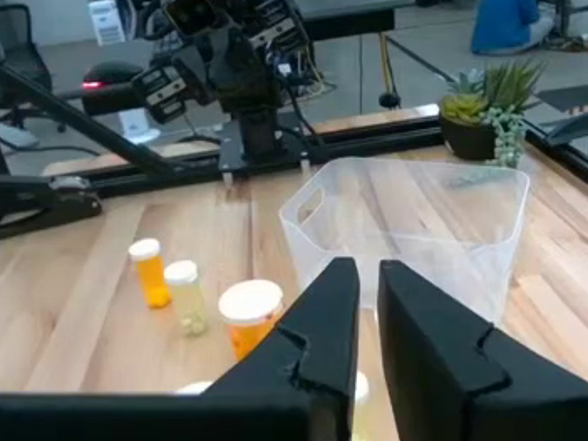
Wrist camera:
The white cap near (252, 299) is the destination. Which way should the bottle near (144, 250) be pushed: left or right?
right
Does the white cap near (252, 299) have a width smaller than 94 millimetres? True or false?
true
